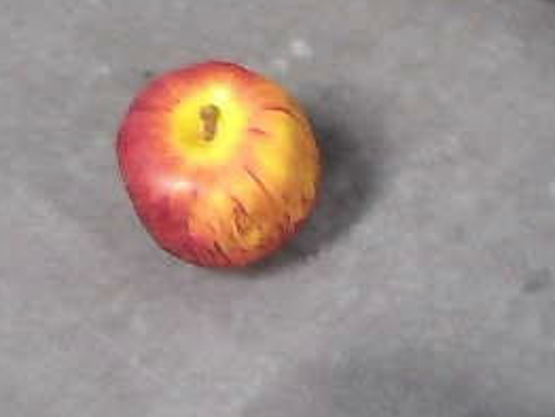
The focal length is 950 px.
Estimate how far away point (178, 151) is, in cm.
33.6
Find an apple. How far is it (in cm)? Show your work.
Location: (217, 149)
Edge pixels: (188, 68), (253, 261)
Apparent size = √((253 − 188)² + (261 − 68)²) = 204 px
Actual size ≈ 7.4 cm
Depth = focal length × actual size / apparent size = 950 × 7.4 / 204 = 34.5 cm
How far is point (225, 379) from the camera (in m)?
0.362
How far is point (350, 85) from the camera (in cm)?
40.1
